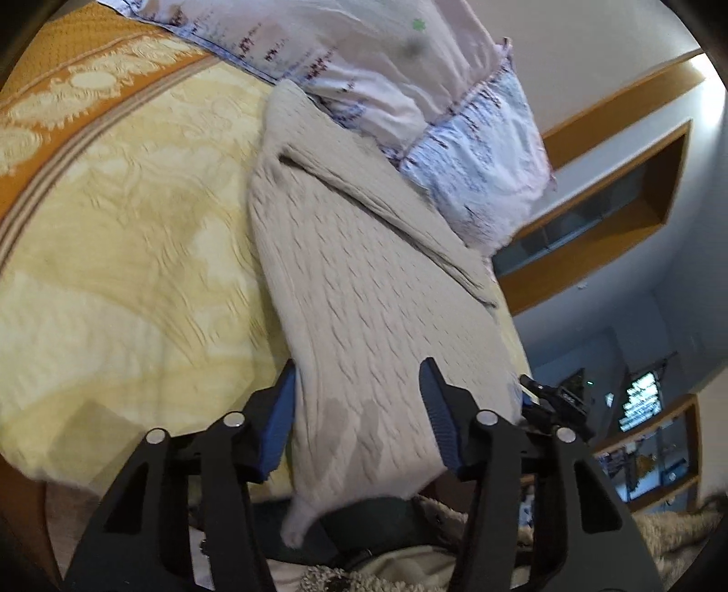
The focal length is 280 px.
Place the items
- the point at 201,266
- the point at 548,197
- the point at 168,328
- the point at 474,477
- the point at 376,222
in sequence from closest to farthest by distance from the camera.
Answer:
the point at 474,477 < the point at 168,328 < the point at 201,266 < the point at 376,222 < the point at 548,197

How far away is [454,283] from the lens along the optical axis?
1.344ft

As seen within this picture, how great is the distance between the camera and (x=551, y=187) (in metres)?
0.688

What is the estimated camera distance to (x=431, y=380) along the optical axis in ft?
0.340

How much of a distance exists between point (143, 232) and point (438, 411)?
15.0cm

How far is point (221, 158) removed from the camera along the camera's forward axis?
15.8cm

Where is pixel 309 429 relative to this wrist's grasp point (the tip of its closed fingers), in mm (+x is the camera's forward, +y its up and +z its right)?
(-10, -28, -25)

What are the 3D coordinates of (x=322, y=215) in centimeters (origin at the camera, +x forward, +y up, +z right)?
(21.8, 6.7, -3.3)

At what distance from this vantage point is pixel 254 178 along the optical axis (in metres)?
0.171

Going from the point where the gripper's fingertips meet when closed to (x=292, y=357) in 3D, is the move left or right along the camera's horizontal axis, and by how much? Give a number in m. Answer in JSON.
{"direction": "left", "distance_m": 0.033}

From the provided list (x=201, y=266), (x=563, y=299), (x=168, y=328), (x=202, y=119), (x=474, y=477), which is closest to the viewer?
(x=474, y=477)

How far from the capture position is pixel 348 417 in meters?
0.143

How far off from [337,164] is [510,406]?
416 mm

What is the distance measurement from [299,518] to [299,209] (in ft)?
0.645

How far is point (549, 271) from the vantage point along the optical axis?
160.1 centimetres

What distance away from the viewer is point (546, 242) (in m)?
1.615

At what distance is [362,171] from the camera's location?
336 mm

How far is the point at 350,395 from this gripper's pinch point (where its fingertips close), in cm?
3.0

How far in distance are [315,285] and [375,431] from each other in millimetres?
97

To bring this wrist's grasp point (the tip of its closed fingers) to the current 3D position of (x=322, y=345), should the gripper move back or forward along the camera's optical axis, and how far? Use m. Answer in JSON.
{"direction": "forward", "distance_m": 0.024}

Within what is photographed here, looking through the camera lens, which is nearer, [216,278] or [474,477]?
[474,477]

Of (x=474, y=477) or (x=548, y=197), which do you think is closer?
(x=474, y=477)

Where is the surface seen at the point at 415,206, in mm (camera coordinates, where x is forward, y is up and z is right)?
(442, 152, 86)

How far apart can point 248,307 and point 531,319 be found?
7.340ft

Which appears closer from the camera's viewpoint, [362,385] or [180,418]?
[180,418]

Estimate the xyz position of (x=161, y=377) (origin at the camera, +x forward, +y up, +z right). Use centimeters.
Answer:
(8.4, -3.1, -7.8)
